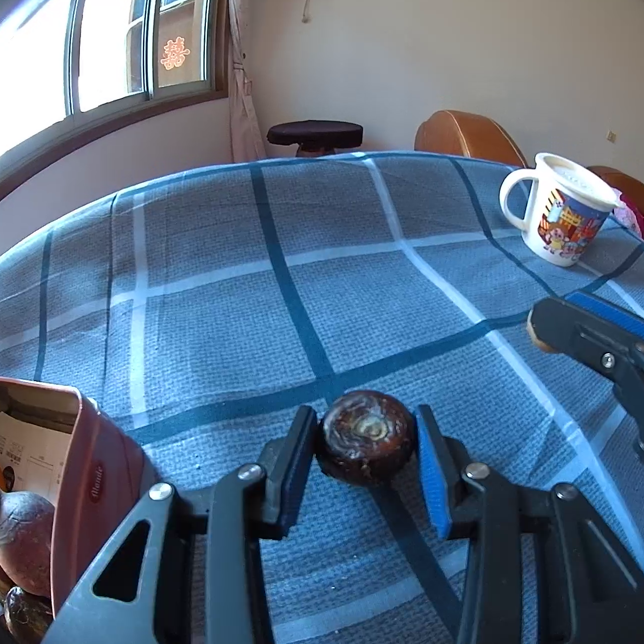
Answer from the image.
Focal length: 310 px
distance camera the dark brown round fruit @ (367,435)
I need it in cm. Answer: 10.5 centimeters or so.
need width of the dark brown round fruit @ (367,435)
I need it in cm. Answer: About 3.5 centimeters.
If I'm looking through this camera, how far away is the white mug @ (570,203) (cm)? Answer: Somewhere near 21.2 centimeters.
